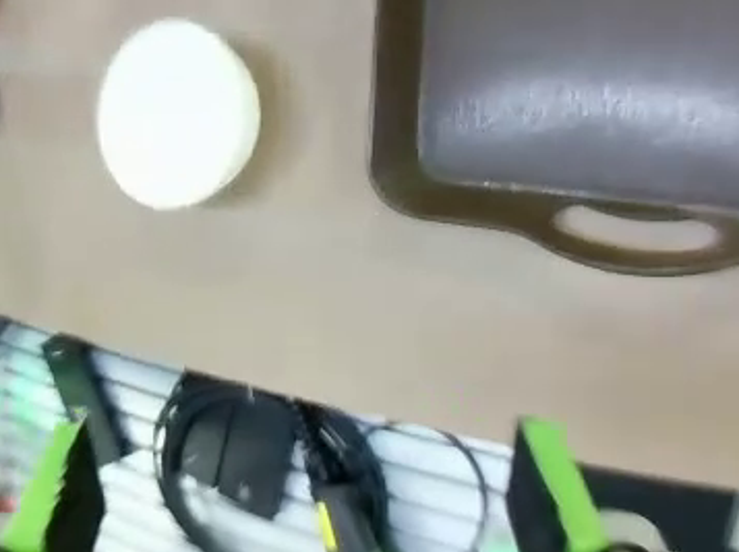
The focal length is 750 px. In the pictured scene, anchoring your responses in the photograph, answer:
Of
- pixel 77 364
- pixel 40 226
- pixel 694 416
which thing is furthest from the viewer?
pixel 77 364

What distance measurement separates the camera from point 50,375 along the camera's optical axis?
74.5 centimetres

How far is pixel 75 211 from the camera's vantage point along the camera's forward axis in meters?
0.54

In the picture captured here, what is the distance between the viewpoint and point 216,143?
0.41 m

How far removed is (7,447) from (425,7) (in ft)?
2.40

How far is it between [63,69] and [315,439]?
360mm

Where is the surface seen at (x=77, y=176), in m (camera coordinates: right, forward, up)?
(-0.219, 0.531, 0.074)

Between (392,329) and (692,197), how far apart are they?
18.5cm

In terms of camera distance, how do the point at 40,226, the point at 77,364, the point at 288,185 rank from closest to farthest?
the point at 288,185 < the point at 40,226 < the point at 77,364

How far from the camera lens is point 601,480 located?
53.3 cm

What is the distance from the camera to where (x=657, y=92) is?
35.5 centimetres

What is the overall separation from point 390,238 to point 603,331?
0.432 feet

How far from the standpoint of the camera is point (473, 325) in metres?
0.42

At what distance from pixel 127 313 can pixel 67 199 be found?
0.10 meters

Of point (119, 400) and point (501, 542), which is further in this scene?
point (119, 400)

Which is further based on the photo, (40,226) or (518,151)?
(40,226)

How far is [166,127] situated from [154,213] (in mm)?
93

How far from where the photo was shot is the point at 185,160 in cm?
42.4

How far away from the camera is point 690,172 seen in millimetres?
354

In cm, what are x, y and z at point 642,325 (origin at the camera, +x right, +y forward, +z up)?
(14.4, 37.6, -2.7)

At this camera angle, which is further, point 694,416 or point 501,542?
point 501,542

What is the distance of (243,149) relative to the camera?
422 mm

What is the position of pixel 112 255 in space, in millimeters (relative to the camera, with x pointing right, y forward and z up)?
(-186, 523, 14)
